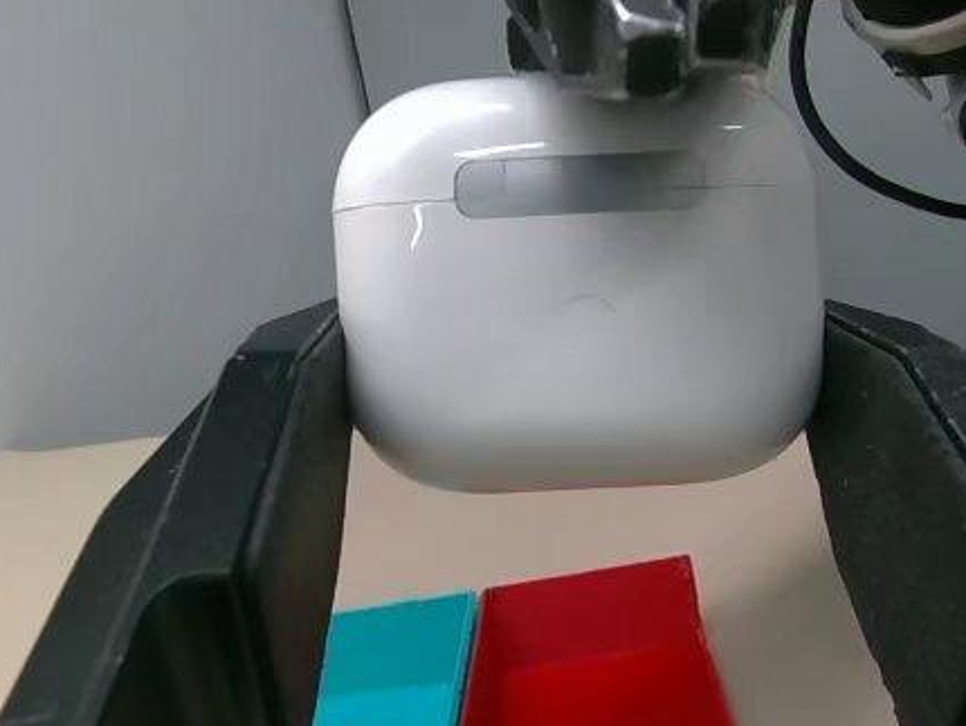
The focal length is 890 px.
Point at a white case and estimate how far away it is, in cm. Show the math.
Pixel: (582, 304)
Edge pixels: (340, 291), (815, 269)
Size in pixels = sqrt((815 - 340)**2 + (291 - 269)**2) = 476 px
Physical size ~ 4.7 cm
Depth = focal length * physical size / size in pixels = 890 * 4.7 / 476 = 8.8 cm
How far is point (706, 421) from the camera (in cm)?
8.6
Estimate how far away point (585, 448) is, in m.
0.087
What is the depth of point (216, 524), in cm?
6.3
